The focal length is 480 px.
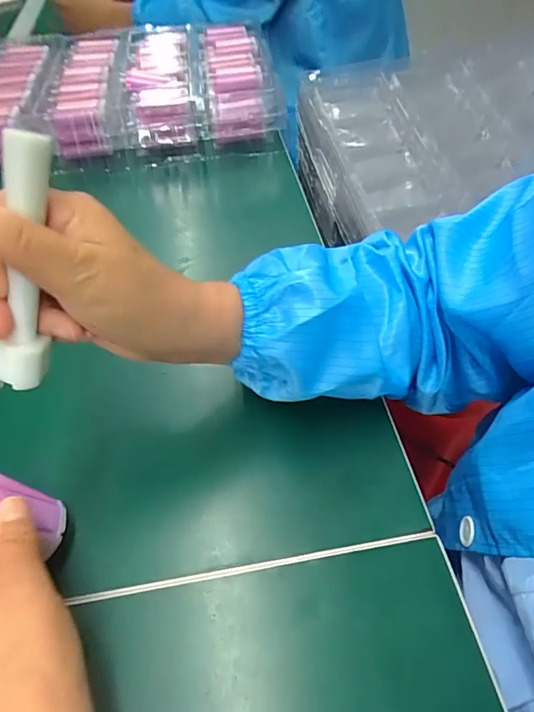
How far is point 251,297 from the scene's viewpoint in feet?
0.947

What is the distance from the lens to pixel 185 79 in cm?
62.2

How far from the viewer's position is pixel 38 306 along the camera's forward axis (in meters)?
0.243

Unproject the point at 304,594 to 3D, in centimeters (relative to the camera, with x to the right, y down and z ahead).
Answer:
(2.2, 13.6, 27.3)

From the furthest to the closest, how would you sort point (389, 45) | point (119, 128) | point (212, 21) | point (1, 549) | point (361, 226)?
1. point (389, 45)
2. point (212, 21)
3. point (119, 128)
4. point (361, 226)
5. point (1, 549)

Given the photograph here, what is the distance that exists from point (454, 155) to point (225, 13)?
1.569 ft

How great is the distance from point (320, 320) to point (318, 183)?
0.361 m

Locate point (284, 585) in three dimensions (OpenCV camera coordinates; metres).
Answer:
(0.010, 0.133, 0.275)

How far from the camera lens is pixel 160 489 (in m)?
0.391

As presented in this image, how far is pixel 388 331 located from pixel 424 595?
160 millimetres

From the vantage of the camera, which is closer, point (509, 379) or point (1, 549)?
point (1, 549)

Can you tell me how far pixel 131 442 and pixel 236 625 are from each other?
0.574ft

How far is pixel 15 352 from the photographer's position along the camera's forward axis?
240 millimetres

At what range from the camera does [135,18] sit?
2.747 feet

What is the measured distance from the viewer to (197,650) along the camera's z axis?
0.846 ft

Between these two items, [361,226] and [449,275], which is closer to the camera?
[449,275]

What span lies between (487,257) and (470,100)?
15.61 inches

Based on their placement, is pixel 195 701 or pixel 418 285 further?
pixel 418 285

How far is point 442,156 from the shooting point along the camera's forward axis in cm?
53.3

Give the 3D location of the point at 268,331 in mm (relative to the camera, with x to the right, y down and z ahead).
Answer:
(1, -15, 284)

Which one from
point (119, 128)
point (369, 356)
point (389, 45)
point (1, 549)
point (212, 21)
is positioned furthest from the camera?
point (389, 45)

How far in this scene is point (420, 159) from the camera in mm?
527

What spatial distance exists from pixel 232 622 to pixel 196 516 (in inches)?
5.13
